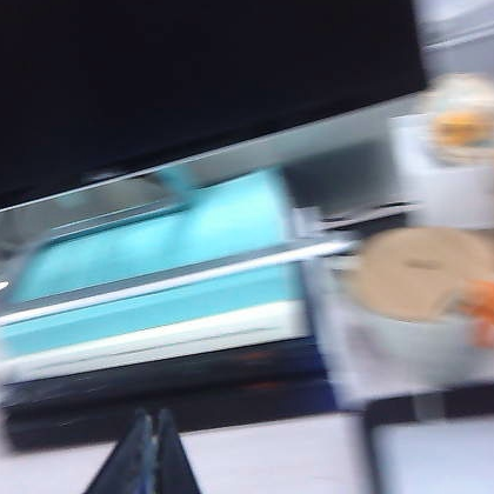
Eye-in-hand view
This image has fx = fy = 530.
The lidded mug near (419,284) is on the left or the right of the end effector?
For the lidded mug near (419,284), it's right.
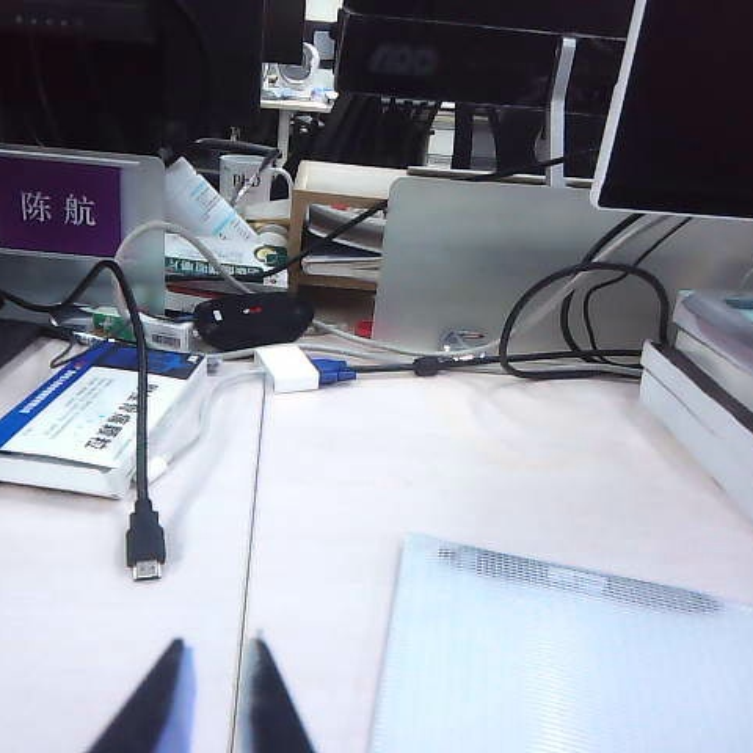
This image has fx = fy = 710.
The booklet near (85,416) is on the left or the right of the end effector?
For the booklet near (85,416), it's left.
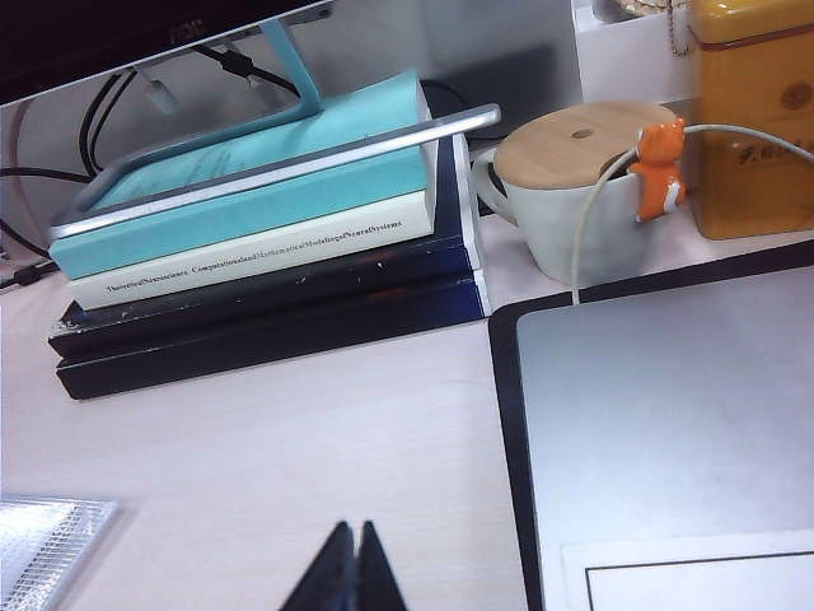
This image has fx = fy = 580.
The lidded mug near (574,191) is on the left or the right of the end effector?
For the lidded mug near (574,191), it's right.
